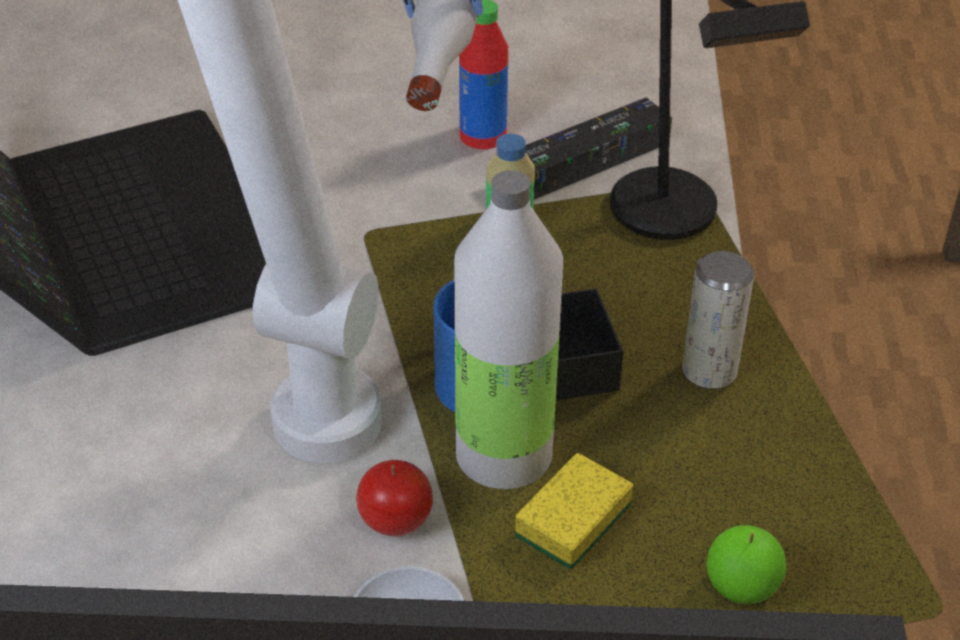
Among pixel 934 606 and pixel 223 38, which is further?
pixel 934 606

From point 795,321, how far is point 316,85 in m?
1.174

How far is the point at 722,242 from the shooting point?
160.5 cm

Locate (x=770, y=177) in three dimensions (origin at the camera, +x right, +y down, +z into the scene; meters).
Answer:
(0.571, -0.280, 2.975)

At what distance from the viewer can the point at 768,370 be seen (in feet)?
4.804

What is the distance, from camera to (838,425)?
141.1 centimetres

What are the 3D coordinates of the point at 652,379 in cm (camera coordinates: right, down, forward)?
(16.6, 5.7, 145.4)

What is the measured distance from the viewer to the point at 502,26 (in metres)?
1.915

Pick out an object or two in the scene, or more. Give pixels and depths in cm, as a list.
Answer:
- box (594, 146): 166.6 cm

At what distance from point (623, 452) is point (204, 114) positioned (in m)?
0.682

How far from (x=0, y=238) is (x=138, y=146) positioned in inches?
11.43

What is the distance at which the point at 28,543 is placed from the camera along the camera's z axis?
1.305 m

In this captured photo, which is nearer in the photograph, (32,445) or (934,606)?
(934,606)

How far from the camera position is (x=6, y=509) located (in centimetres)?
133.3

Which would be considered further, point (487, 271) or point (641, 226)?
point (641, 226)

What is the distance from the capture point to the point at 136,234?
1590mm

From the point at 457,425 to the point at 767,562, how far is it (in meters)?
0.297

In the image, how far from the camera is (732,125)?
3.102m
